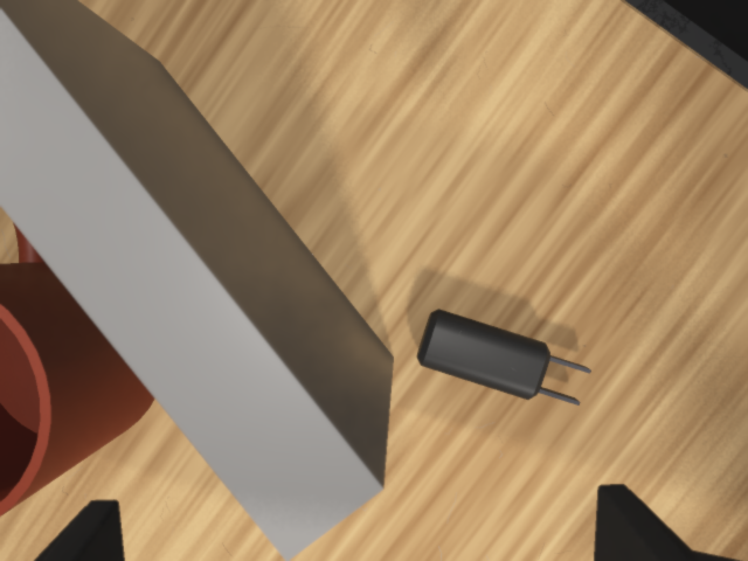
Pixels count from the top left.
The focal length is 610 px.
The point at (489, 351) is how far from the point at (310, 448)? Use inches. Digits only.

4.8

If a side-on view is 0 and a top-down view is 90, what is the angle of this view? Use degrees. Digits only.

85

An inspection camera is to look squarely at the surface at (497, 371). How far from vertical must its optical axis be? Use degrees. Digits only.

2

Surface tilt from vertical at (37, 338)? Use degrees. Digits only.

1

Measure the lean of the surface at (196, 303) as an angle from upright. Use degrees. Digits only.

90

